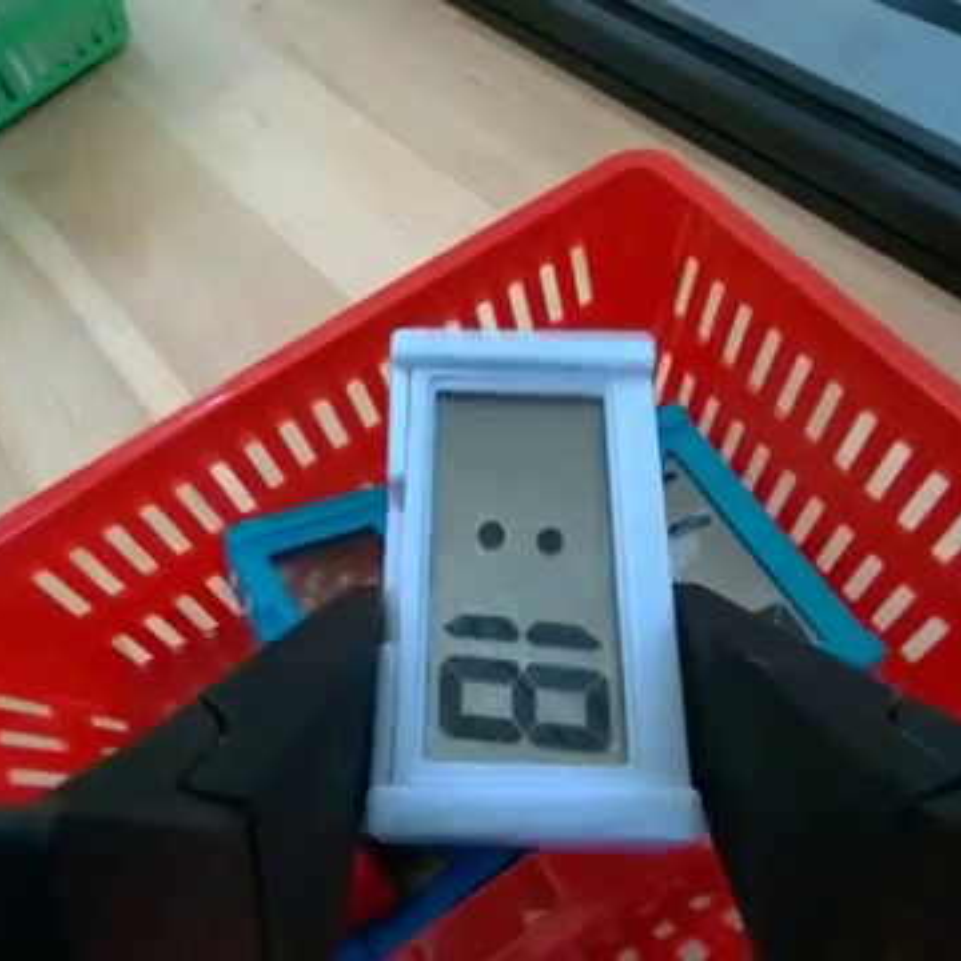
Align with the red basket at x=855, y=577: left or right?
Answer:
right
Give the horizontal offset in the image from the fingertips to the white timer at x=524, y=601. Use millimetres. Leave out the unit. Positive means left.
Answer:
+2
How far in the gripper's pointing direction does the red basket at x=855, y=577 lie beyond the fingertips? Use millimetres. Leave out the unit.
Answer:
44
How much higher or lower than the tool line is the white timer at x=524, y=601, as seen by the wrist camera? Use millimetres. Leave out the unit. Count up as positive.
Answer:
+6
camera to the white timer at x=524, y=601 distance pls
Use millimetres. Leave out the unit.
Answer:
102
